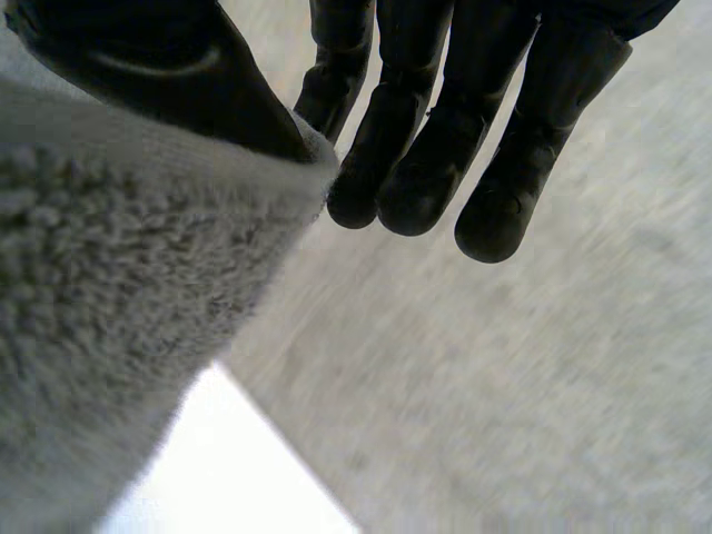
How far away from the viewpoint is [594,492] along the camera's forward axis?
53.1cm

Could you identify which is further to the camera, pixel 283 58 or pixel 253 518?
pixel 283 58

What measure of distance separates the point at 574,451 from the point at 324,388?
353 millimetres

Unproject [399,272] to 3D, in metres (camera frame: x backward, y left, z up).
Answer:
(-0.655, -0.071, -0.013)

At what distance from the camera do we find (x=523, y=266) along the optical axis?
588mm

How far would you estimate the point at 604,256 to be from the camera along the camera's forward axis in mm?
551

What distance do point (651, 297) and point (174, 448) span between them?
62.2 cm

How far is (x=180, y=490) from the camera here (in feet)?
1.69

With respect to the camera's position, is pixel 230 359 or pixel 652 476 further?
pixel 230 359

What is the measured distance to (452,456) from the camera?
60.0cm

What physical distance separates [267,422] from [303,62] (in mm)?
610

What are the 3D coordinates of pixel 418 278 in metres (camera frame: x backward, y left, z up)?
(-0.642, -0.098, -0.022)

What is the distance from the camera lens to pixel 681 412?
0.51 meters

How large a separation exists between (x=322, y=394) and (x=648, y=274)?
0.48 meters

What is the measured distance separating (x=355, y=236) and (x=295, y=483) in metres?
0.38

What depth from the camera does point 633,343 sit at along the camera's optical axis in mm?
530

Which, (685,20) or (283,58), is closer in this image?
(685,20)

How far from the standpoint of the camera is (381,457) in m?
0.64

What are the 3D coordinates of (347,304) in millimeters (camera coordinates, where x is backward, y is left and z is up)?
(-683, 7, -63)

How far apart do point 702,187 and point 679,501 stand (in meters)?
0.37

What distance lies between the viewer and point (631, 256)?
21.26 inches
